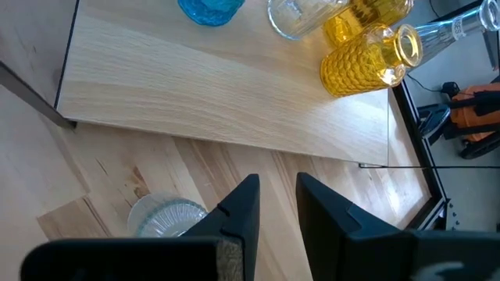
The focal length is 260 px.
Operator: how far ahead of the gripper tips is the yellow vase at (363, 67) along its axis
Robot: Roughly 7.4 inches.
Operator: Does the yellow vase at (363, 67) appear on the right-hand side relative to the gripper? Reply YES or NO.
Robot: YES
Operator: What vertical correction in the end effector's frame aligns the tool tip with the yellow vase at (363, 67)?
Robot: Up by 1.3 inches.
